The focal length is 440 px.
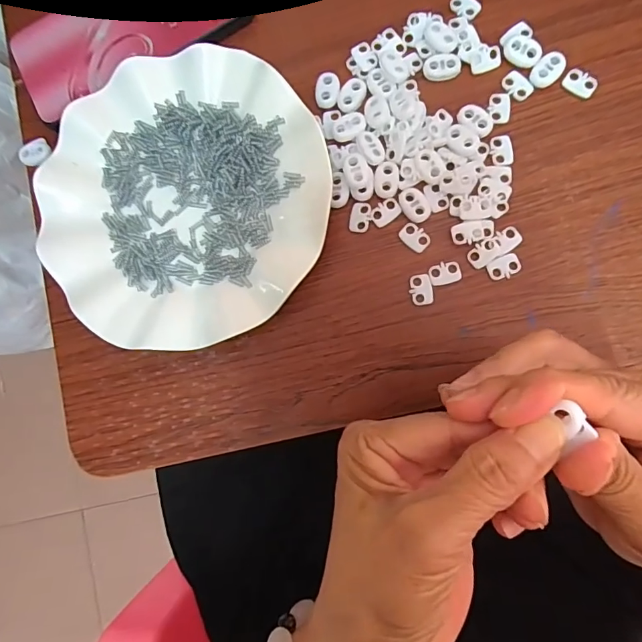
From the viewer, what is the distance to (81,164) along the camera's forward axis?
29.6cm

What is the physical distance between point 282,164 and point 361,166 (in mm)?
49

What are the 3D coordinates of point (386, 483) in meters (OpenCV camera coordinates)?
(0.026, 0.063, 0.172)

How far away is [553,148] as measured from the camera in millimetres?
269

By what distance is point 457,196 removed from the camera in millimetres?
272

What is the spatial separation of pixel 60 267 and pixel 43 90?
130 mm

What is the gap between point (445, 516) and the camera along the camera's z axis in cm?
14.5

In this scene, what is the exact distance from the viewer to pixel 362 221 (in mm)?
279

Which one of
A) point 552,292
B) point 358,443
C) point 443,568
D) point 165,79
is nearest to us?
point 443,568

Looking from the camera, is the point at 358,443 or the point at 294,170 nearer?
the point at 358,443

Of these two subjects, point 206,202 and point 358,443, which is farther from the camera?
point 206,202

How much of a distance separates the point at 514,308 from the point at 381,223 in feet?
0.313

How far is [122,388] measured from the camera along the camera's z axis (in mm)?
295

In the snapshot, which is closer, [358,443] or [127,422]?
[358,443]

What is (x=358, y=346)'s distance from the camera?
276 millimetres

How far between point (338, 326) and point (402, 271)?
52 millimetres

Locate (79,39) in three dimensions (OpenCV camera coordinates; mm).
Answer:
(-169, -198, 311)

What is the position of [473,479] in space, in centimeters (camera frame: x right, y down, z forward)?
(5.1, 5.3, 14.8)

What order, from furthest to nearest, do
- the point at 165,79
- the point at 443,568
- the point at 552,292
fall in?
the point at 165,79
the point at 552,292
the point at 443,568

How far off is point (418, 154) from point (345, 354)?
13.1 cm

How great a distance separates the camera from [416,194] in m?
0.274

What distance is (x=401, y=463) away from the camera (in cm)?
17.9

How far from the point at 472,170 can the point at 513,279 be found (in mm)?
70
